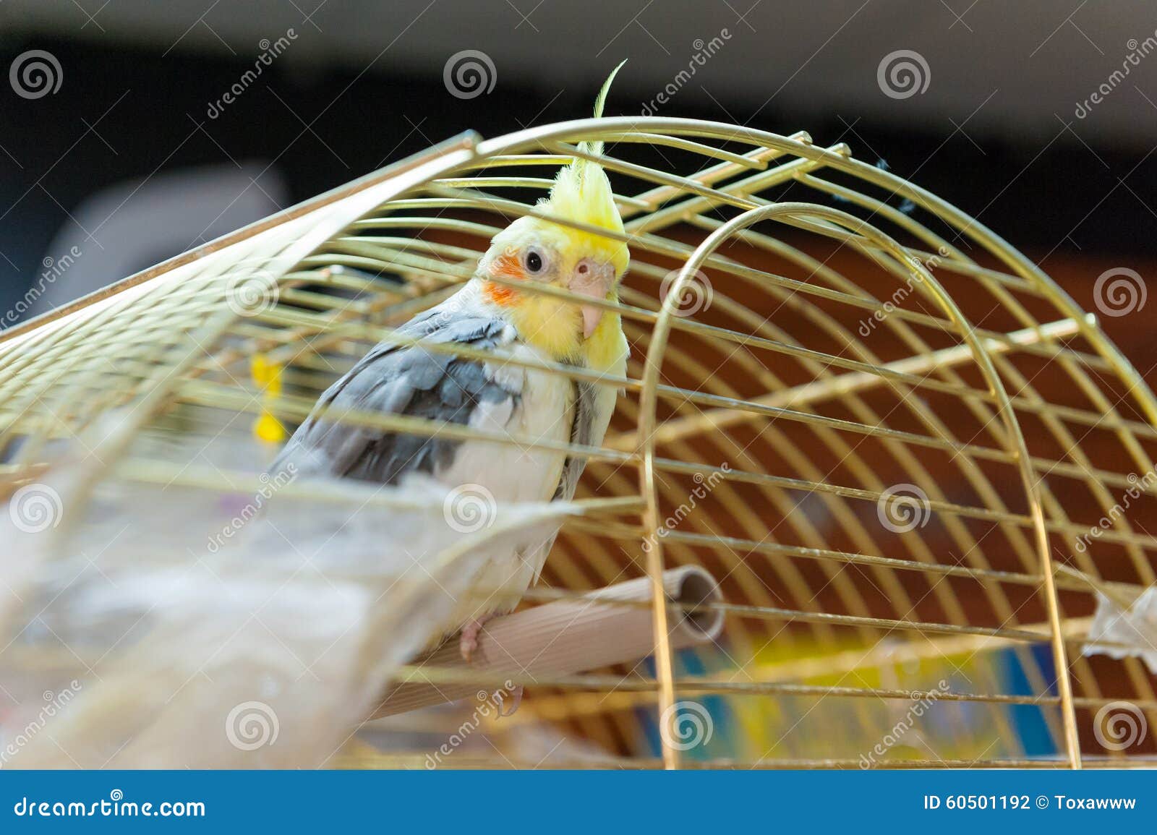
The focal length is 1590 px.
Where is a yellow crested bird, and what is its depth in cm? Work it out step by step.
Pixel: (495, 383)
Edges: (403, 568), (620, 63)
Apparent span = sqrt((620 - 403)^2 + (568 - 63)^2) = 550 px
Physical span: about 13.3 cm
Distance from the camera = focal length * physical span / apparent span = 1590 * 13.3 / 550 = 38.4 cm
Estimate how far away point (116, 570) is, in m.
0.290
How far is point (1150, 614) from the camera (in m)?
0.416
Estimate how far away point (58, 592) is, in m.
0.285
